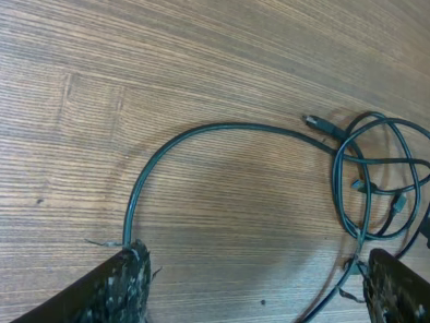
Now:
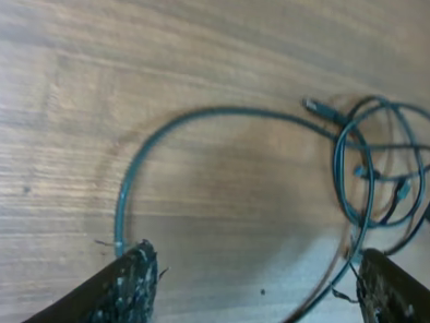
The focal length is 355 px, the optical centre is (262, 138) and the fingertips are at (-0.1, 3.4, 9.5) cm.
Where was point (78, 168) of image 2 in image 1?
[88, 180]
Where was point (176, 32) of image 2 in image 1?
[183, 51]
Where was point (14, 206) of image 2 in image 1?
[27, 217]
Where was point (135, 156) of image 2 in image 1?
[143, 169]
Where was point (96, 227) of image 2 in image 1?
[105, 237]
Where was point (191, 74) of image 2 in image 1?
[197, 91]
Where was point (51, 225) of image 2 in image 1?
[62, 235]
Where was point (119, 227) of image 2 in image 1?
[127, 237]
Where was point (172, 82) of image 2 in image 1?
[180, 98]
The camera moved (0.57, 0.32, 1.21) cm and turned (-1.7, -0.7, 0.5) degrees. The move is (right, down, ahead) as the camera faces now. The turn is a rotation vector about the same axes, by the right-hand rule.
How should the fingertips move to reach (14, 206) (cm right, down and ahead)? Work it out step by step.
Same point in image 1: (27, 217)
Lens distortion: small
With the camera's turn undone = (27, 217) rotated by (1.7, 0.7, -0.5) degrees = (35, 207)
Disparity in x = 35 - 14 = 21 px
Pixels from centre = 35 - 262 = -227 px
Depth = (focal length × move right - pixels from centre × move ahead) / disparity = (355 × 0.57 - (-227) × 1.21) / 21 = (202.35 - (-274.67)) / 21 = 477.02 / 21 = 22.7 cm
Right of the camera ≈ -16.1 cm
Down from the camera ≈ 4.4 cm
Offset = (right, down, depth) - fingertips = (-16.1, 4.4, 22.7) - (-0.1, 3.4, 9.5) = (-16.0, 1.0, 13.2) cm
Between the fingers? no
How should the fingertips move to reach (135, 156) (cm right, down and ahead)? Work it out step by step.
Same point in image 1: (143, 169)
Lens distortion: small
With the camera's turn undone = (143, 169) rotated by (1.7, 0.7, -0.5) degrees = (148, 159)
Disparity in x = 148 - 135 = 13 px
Pixels from centre = 148 - 262 = -114 px
Depth = (focal length × move right - pixels from centre × move ahead) / disparity = (355 × 0.57 - (-114) × 1.21) / 13 = (202.35 - (-137.94)) / 13 = 340.29 / 13 = 26.2 cm
Right of the camera = (x - centre x) × depth / focal length = (135 - 262) × 26.2 / 355 = -9.4 cm
Down from the camera = (y - centre y) × depth / focal length = (156 - 138) × 26.2 / 355 = 1.3 cm
Offset = (right, down, depth) - fingertips = (-9.4, 1.3, 26.2) - (-0.1, 3.4, 9.5) = (-9.3, -2.1, 16.7) cm
Between the fingers? no
